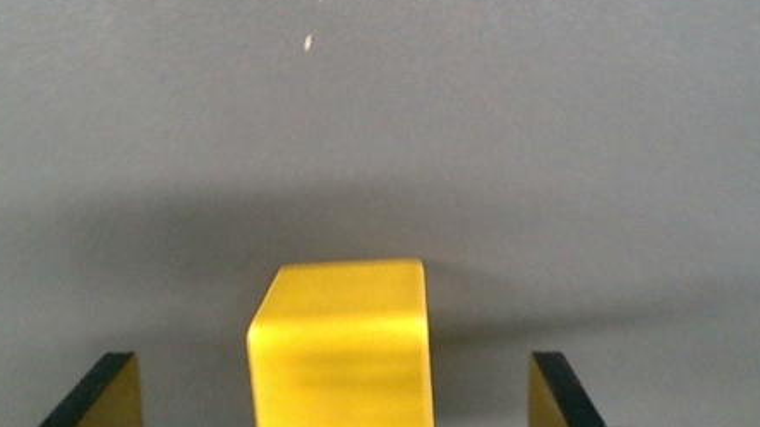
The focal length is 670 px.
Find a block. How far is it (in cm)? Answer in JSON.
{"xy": [340, 398], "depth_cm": 17.9}
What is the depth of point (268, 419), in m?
0.181
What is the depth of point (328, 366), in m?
0.179
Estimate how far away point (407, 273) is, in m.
0.214
